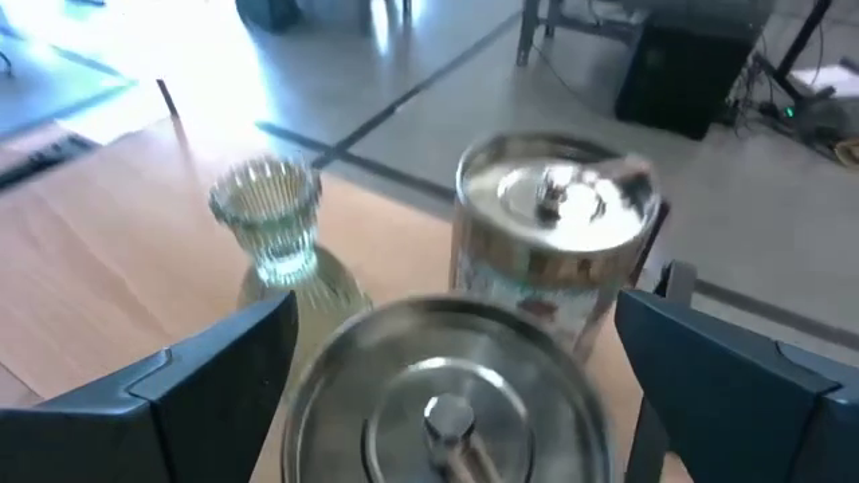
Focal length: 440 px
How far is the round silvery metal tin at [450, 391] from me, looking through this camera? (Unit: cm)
10.4
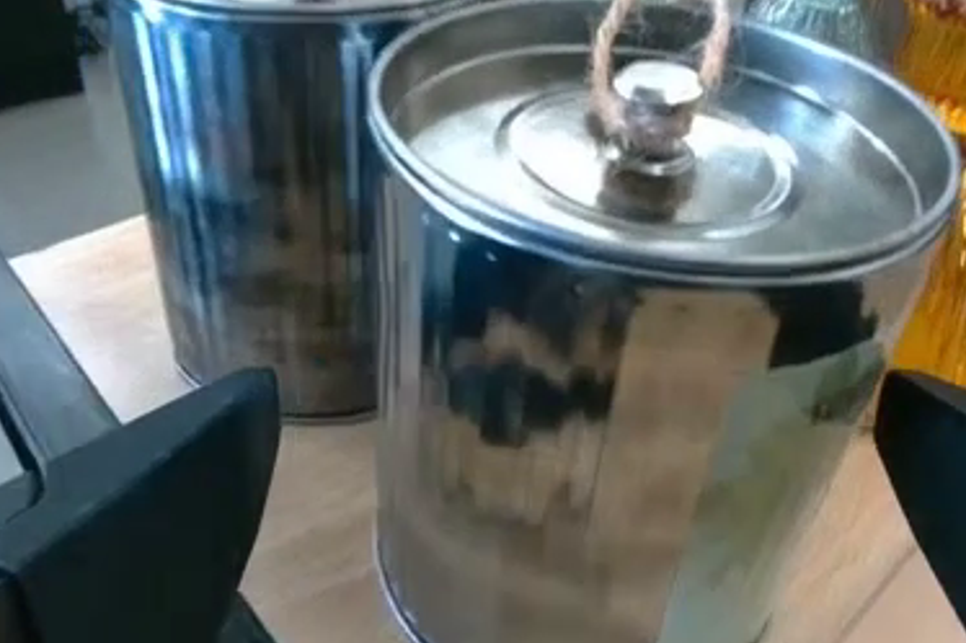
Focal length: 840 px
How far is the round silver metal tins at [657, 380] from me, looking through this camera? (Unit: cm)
9.9
